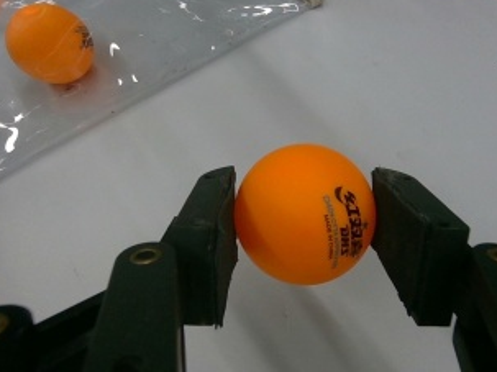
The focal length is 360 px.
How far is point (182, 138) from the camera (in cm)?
18.5
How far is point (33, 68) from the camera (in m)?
0.18
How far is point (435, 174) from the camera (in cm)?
17.4
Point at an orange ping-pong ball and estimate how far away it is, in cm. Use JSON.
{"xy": [305, 213], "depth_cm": 7.4}
